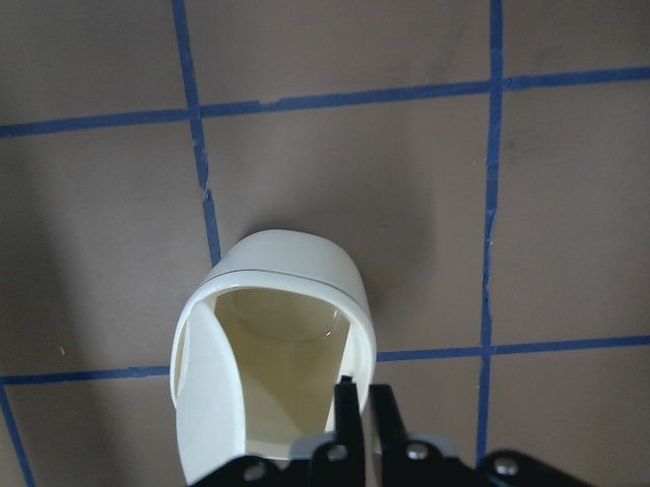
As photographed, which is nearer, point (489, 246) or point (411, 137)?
point (411, 137)

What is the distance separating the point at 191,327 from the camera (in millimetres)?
290

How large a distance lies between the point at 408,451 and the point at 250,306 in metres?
0.332

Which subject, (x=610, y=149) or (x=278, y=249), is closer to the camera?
(x=278, y=249)

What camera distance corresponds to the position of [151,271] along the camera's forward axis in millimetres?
425

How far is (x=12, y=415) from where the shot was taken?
475mm

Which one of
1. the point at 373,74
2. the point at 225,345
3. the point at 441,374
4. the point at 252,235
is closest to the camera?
the point at 225,345

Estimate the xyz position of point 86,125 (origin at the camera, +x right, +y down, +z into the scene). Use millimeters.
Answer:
(-201, -95, 385)

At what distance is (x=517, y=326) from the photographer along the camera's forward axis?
437mm

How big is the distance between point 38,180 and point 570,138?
447 mm

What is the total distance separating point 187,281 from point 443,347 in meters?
0.246

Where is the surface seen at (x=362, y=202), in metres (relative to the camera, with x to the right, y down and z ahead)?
(0.027, -0.033, 0.403)

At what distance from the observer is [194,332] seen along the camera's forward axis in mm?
284

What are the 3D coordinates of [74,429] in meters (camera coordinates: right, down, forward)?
(-0.263, 0.195, 0.479)

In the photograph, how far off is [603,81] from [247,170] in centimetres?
29.5

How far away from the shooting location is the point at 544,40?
0.361 meters

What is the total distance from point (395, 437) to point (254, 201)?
0.306m

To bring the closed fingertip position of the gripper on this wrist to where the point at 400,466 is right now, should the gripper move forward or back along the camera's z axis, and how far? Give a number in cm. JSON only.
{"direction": "back", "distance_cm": 5.2}

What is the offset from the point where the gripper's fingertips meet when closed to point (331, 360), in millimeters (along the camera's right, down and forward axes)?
(-10, 47, 259)

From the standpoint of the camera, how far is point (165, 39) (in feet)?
1.192

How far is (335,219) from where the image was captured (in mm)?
408

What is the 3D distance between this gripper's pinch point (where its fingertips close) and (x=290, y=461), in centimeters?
4.7

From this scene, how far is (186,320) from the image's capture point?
29.5 centimetres

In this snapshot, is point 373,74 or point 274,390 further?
point 274,390

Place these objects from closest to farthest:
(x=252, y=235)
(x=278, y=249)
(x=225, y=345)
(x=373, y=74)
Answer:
(x=225, y=345) → (x=278, y=249) → (x=373, y=74) → (x=252, y=235)

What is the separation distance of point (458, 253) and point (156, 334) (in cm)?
29.0

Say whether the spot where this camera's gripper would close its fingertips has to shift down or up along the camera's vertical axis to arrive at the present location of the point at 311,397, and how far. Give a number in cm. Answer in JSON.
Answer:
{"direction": "down", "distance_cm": 7.1}
